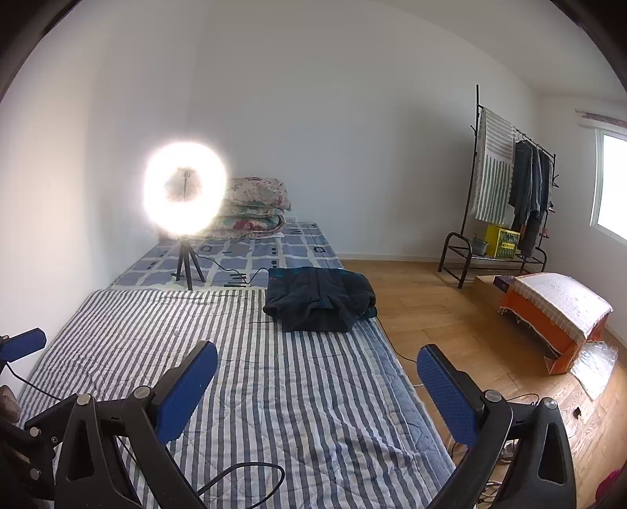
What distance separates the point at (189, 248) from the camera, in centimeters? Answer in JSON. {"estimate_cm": 72.5}
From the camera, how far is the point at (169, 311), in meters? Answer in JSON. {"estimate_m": 0.567}
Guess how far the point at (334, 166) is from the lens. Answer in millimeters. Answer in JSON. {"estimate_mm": 1736}
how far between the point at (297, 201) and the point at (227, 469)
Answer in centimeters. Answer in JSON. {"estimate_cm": 177.1}
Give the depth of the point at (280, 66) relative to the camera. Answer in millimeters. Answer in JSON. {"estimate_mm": 1292}
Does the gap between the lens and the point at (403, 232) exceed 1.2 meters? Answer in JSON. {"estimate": true}
